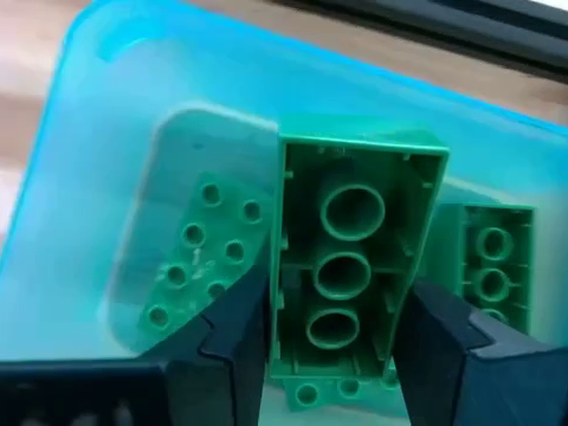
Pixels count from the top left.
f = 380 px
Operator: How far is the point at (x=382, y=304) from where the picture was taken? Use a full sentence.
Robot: Measured from the camera, the point at (x=382, y=304) is 91 mm away.
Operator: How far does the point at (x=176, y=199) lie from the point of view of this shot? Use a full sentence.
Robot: From where the picture was taken, the point at (x=176, y=199) is about 166 mm away.
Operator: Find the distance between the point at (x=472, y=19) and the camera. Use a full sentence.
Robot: From where the picture was taken, the point at (x=472, y=19) is about 155 mm away.
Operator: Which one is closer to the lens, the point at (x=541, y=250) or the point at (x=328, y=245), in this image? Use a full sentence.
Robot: Of the point at (x=541, y=250) and the point at (x=328, y=245), the one in front from the camera's view is the point at (x=328, y=245).
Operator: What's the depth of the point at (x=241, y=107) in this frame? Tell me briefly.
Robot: The depth at the point at (x=241, y=107) is 168 mm.
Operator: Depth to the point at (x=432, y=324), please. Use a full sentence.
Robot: In camera coordinates, the point at (x=432, y=324) has a depth of 70 mm.
